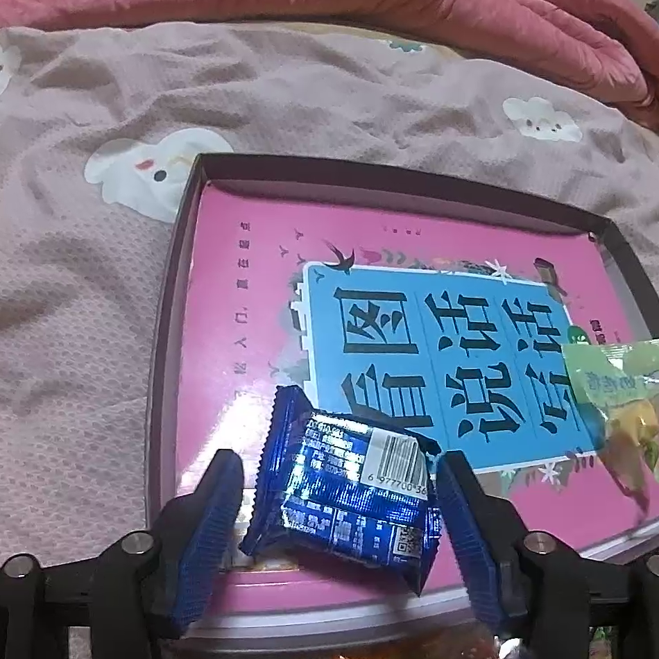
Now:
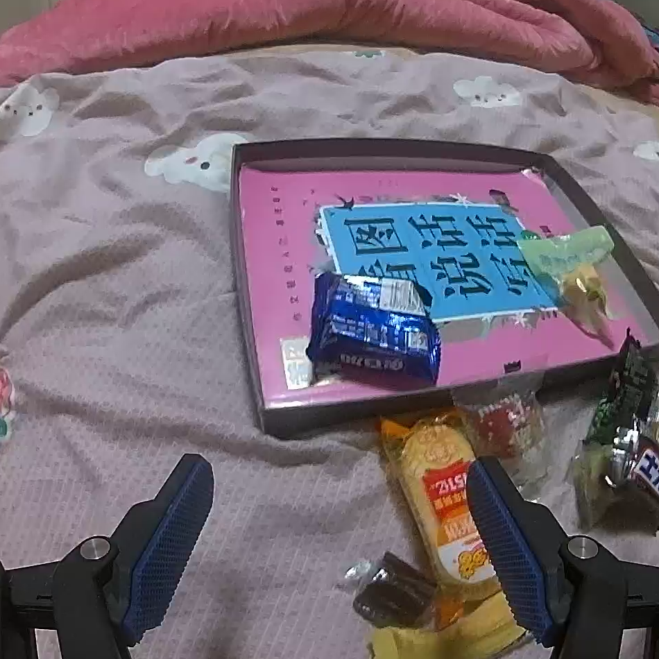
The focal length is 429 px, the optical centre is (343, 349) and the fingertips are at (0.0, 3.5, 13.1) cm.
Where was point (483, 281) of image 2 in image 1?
[512, 411]
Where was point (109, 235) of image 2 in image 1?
[7, 280]
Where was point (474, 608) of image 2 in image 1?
out of view
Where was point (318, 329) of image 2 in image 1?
[264, 501]
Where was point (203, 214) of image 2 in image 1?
[133, 260]
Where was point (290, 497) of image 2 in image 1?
out of view
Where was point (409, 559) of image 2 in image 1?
out of view
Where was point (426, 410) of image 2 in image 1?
[396, 642]
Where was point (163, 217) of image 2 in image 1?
[80, 259]
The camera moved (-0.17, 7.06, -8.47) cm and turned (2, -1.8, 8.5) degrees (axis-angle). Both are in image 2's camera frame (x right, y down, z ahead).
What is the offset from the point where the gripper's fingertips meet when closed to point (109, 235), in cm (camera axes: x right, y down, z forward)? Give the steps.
Same point in image 1: (7, 280)
Lens distortion: too large to triangulate
Depth by eye: about 24.3 cm
Right of the camera: about -15.3 cm
Down from the camera: about -7.4 cm
From the fingertips = (right, down, depth) - fingertips = (-15.3, -7.4, 24.3) - (0.0, 3.5, 13.1) = (-15.3, -10.9, 11.2) cm
Is that point where the fingertips would close? no
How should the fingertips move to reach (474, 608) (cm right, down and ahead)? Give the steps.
Same point in image 1: out of view, so can't triangulate
Depth by eye: about 15.3 cm
Right of the camera: about 5.6 cm
Down from the camera: about 11.1 cm
From the fingertips = (right, down, depth) - fingertips = (5.6, 11.1, 15.3) - (0.0, 3.5, 13.1) = (5.6, 7.6, 2.2) cm
Is that point where the fingertips would close? no
